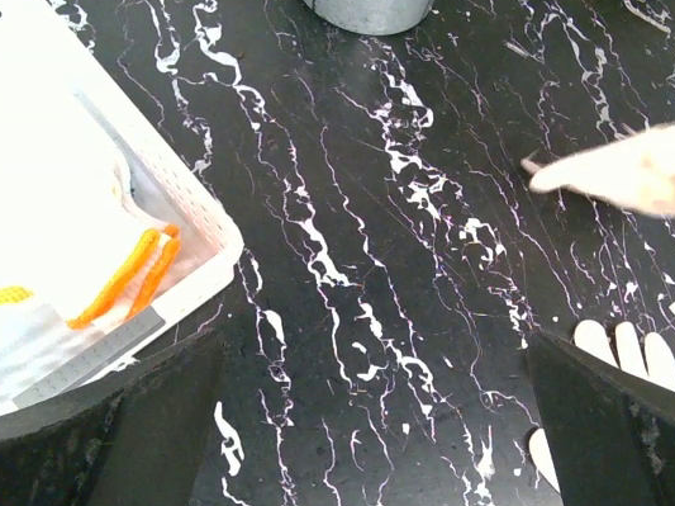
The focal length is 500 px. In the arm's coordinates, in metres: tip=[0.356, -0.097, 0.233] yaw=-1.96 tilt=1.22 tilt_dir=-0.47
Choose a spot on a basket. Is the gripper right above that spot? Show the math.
Basket: at (174, 216)
Going straight down, the gripper lands at: (311, 406)
Gap right in the picture ≈ -0.110 m
Gap up in the picture ≈ 0.133 m
Picture right, in the arm's axes = (cos(yaw), sin(yaw)) = (cos(-1.96), sin(-1.96)) = (-0.379, -0.925)
Picture up, in the arm's axes = (-sin(yaw), cos(yaw)) = (0.925, -0.379)
Move = gap right * picture right + gap up * picture up = -0.110 * (-0.379, -0.925) + 0.133 * (0.925, -0.379) = (0.165, 0.051) m
Goal = tip + move = (0.356, -0.097) + (0.165, 0.051) = (0.521, -0.046) m
Length of the move = sqrt(0.165^2 + 0.051^2) = 0.173 m
Lined up (within 0.02 m)? 0.173 >= 0.02, so no
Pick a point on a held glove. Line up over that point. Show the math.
Held glove: at (647, 171)
Going straight down, the gripper lands at: (311, 406)
Gap right in the picture ≈ 0.208 m
Gap up in the picture ≈ 0.149 m
Picture right, in the arm's axes = (cos(yaw), sin(yaw)) = (cos(-1.96), sin(-1.96)) = (-0.379, -0.925)
Picture up, in the arm's axes = (-sin(yaw), cos(yaw)) = (0.925, -0.379)
Move = gap right * picture right + gap up * picture up = 0.208 * (-0.379, -0.925) + 0.149 * (0.925, -0.379) = (0.059, -0.249) m
Goal = tip + move = (0.356, -0.097) + (0.059, -0.249) = (0.415, -0.346) m
Length of the move = sqrt(0.059^2 + (-0.249)^2) = 0.256 m
Lined up to begin with (within 0.02 m)? 0.256 >= 0.02, so no
